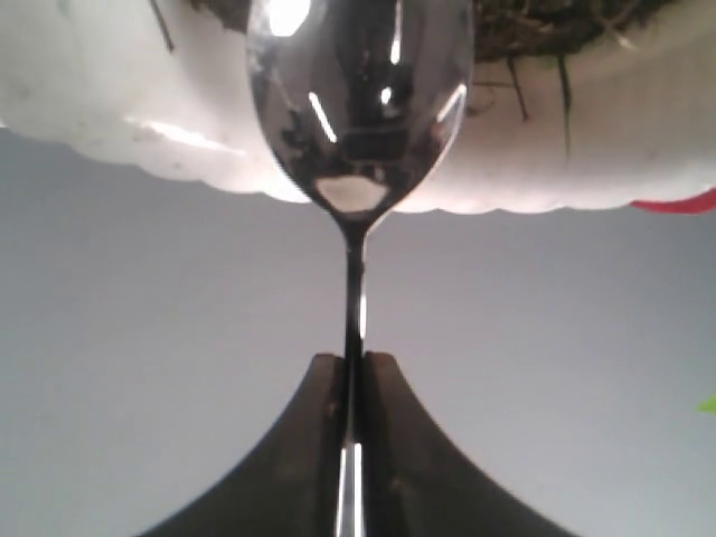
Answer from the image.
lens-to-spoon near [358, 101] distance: 10.1 centimetres
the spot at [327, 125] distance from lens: 10.4 centimetres
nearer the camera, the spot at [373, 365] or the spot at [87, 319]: the spot at [373, 365]
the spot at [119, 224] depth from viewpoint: 70.0 centimetres
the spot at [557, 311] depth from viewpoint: 70.6 centimetres
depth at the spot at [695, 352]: 70.5 centimetres
